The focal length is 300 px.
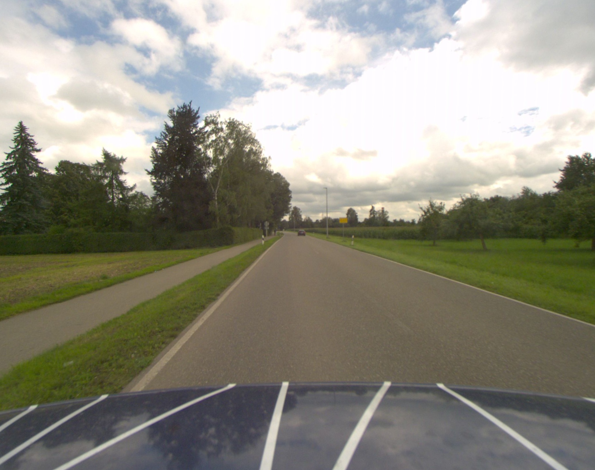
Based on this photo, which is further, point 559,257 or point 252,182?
point 252,182

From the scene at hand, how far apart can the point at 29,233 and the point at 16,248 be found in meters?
10.0

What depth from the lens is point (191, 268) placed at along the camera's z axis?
16643mm

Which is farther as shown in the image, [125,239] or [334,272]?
[125,239]

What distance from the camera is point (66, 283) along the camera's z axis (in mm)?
13573

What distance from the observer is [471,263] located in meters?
14.3

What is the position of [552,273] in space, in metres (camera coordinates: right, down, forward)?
(9.36, 1.41, 11.53)

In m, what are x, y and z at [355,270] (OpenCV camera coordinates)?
(2.18, 1.34, 11.62)

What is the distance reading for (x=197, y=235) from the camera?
3909cm

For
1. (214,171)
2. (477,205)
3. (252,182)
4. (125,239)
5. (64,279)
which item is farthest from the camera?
(252,182)

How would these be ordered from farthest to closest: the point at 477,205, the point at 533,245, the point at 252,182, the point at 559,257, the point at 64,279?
the point at 252,182 > the point at 533,245 > the point at 477,205 > the point at 559,257 > the point at 64,279

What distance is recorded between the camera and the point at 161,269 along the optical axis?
52.9 ft

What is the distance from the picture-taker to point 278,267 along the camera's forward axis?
1236 cm

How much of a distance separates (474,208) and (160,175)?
39.0 m

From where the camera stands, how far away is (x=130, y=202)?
1959 inches

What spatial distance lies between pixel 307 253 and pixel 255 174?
39.7 m

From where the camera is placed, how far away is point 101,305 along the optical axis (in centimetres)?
875

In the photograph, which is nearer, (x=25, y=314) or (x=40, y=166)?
(x=25, y=314)

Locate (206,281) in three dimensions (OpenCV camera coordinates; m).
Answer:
(-3.06, 1.55, 9.94)

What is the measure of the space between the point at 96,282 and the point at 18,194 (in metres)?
55.8

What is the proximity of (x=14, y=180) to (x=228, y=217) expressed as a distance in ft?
132

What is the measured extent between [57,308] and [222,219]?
4176 cm

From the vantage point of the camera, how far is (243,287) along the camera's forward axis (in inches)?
337
